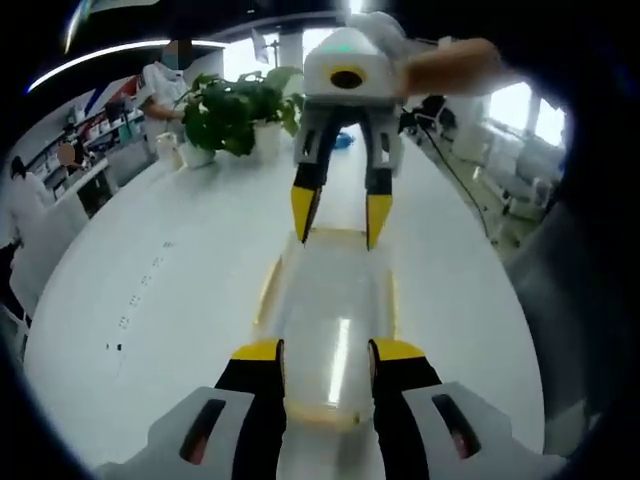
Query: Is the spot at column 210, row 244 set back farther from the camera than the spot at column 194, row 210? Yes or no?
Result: no
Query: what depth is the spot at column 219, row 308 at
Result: 0.229 m
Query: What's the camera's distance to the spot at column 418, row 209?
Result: 0.389 m
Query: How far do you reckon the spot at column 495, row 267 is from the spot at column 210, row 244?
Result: 0.482 m
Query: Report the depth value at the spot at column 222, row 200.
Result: 0.414 m
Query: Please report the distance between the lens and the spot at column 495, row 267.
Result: 0.274 m
